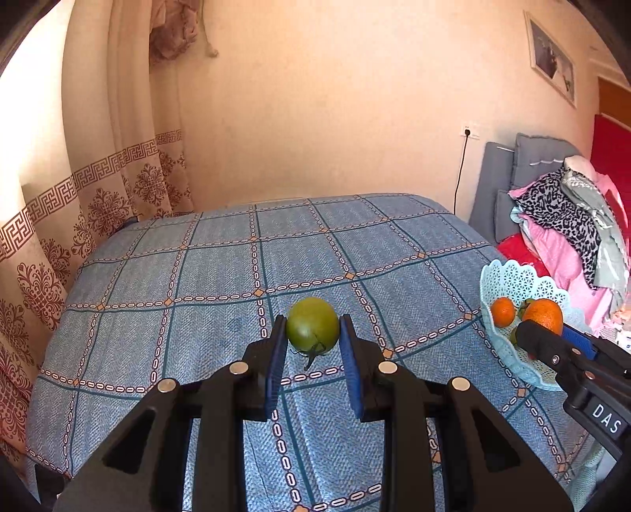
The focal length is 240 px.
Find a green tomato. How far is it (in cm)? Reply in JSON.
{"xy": [312, 323], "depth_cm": 10.9}
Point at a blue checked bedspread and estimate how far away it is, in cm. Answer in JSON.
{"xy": [197, 284], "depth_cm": 31.3}
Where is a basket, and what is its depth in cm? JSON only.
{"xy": [509, 276], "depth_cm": 26.9}
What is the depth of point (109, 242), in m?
0.40
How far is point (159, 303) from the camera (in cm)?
28.2
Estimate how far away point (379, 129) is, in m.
1.03
